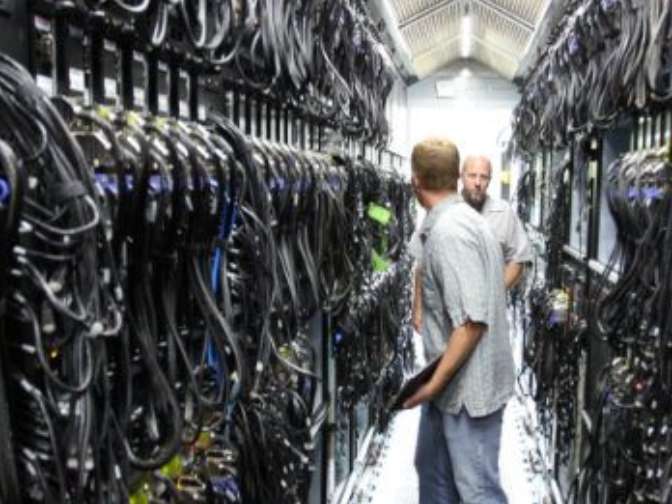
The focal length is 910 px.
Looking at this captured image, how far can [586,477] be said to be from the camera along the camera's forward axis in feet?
13.7

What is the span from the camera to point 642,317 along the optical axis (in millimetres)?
3138

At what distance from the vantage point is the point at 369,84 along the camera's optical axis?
7.34m

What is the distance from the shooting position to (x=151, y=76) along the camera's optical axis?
2642 millimetres

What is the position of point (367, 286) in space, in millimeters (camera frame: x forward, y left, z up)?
(6166, -220, -240)

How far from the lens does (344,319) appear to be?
521 centimetres

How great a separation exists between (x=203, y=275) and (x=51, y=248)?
2.63 ft

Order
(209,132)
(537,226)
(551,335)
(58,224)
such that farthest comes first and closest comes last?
(537,226) > (551,335) > (209,132) > (58,224)

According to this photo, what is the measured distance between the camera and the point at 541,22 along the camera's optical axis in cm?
888

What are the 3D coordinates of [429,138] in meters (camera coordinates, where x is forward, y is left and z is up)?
(4.38, -0.45, 0.54)

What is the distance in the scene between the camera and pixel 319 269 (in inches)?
167

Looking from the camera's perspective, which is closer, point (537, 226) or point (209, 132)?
point (209, 132)

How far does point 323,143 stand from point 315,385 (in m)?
1.96

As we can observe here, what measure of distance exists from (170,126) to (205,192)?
192 millimetres

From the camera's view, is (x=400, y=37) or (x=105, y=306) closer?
(x=105, y=306)

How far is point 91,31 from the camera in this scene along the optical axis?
2.24 m

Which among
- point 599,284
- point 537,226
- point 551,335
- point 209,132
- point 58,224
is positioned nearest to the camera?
point 58,224

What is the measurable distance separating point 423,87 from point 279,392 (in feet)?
44.7

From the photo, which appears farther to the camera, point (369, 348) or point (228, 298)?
point (369, 348)

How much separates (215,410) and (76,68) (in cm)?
106

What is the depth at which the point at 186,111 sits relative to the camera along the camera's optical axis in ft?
9.83

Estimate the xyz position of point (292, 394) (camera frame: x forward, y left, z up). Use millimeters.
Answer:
(3626, 172, -573)

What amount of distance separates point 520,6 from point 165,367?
786 centimetres
